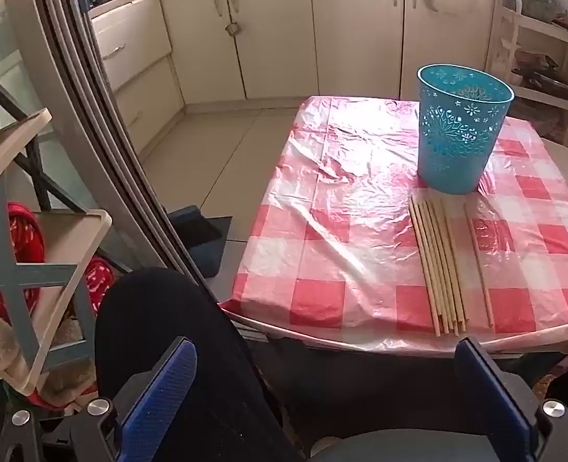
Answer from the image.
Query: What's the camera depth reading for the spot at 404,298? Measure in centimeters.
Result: I'd say 31.4 centimeters.
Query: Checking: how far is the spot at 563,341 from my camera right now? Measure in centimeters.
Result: Roughly 23.1 centimeters from the viewpoint.
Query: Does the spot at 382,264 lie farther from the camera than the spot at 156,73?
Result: No
